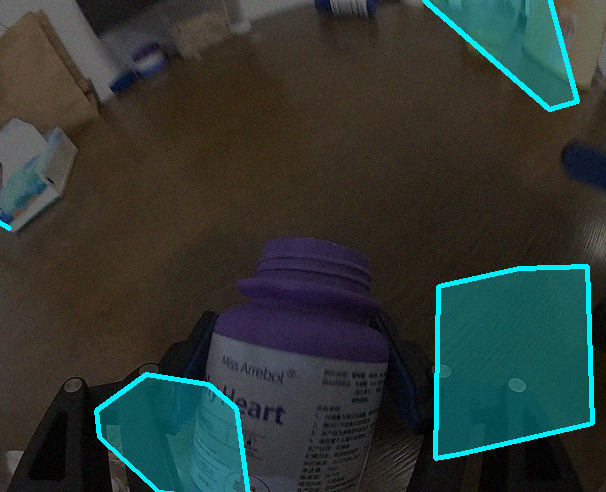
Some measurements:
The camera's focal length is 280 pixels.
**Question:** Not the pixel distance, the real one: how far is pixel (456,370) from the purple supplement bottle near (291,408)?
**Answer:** 0.098 m

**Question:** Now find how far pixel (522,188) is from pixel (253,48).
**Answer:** 0.380 m

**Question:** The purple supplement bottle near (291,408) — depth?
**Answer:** 0.065 m

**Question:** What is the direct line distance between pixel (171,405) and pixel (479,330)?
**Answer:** 0.144 m

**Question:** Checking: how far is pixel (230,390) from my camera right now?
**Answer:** 0.070 m

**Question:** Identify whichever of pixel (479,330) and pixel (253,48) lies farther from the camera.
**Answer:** Pixel (253,48)

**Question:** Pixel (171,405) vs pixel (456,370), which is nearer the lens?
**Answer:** Pixel (171,405)

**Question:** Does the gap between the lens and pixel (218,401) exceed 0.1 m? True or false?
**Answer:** False

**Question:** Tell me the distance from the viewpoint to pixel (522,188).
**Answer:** 0.158 m

